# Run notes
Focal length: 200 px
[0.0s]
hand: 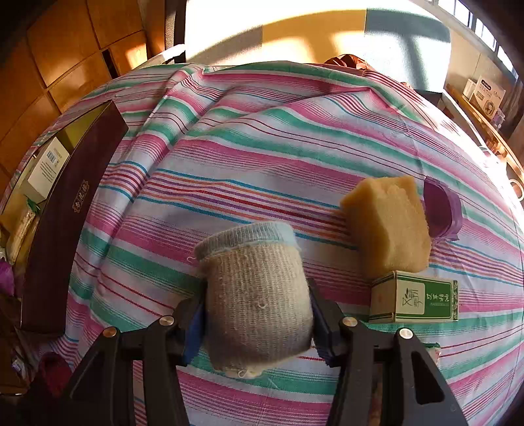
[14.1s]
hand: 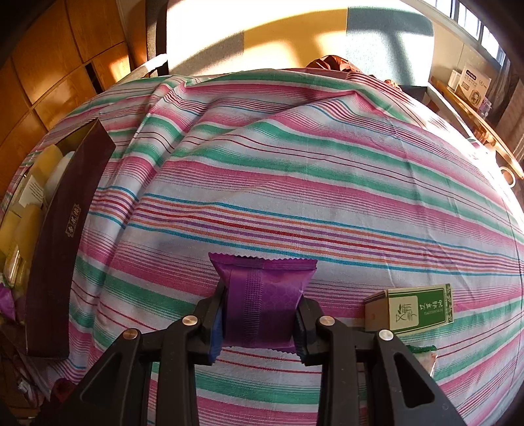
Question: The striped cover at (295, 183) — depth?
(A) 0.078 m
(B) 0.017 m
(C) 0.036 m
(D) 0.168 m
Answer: D

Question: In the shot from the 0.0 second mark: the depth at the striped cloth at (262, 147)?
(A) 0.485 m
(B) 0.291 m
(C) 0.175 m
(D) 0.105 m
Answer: C

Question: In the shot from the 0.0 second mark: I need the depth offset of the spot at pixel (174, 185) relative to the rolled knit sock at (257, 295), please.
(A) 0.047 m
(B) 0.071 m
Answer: B

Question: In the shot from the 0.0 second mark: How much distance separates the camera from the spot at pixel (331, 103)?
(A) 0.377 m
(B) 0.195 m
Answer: B

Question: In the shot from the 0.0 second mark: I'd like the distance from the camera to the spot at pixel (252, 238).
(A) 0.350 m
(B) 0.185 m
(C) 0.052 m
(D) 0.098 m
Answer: D

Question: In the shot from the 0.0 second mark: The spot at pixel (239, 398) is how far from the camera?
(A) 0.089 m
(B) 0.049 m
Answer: A

